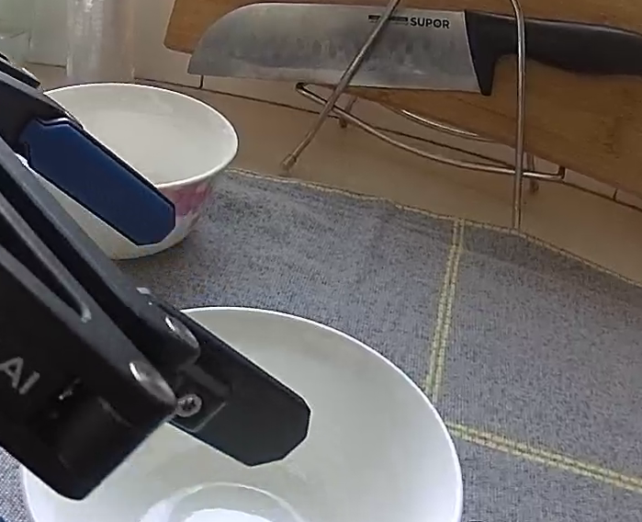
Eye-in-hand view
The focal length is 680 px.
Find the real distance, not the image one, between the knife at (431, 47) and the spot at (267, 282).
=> Approx. 171 mm
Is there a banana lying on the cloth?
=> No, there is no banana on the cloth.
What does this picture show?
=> A black gripper with a blue part reaches over a white bowl on a grey cloth, with another bowl, a knife and a wooden board behind it.
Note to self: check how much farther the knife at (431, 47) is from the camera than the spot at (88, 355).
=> Approx. 296 mm
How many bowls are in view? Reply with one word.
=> Two
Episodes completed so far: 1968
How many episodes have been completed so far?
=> 1968 episodes
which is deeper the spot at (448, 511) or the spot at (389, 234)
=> The spot at (389, 234)
